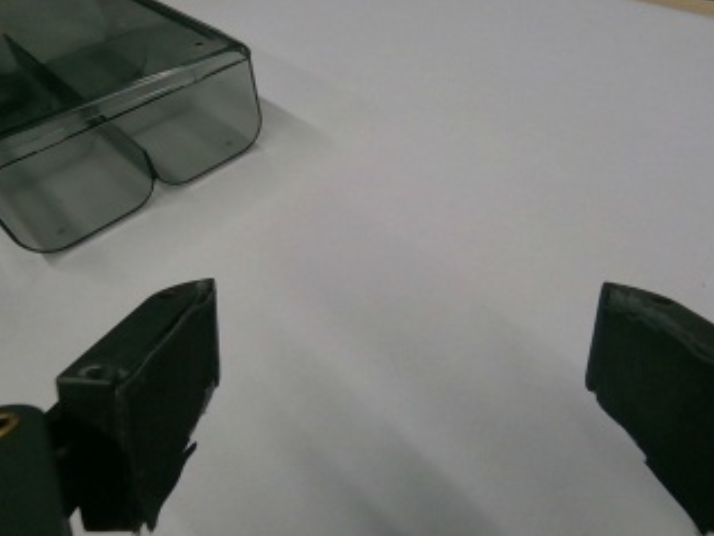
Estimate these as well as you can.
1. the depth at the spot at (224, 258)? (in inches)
7.8 in
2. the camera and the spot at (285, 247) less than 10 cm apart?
no
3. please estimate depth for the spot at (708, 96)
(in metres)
0.264 m
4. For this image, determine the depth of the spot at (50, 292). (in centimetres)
19.1 cm
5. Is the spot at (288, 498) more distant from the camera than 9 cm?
yes
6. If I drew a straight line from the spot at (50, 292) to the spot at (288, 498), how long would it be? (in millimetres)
127 mm
